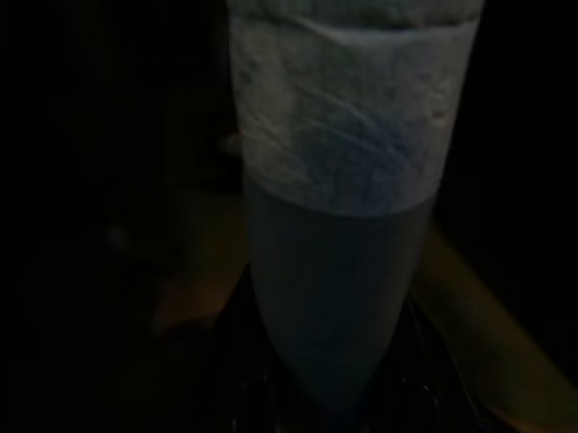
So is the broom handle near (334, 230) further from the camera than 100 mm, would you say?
No
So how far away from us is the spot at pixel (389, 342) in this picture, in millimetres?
That's 66 mm.
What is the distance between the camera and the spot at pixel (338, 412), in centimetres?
Roughly 6.9 cm from the viewpoint.
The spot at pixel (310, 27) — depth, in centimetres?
It's roughly 4.6 cm from the lens.
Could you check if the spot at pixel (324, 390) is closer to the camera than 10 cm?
Yes
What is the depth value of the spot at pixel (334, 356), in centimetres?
About 6.2 cm.
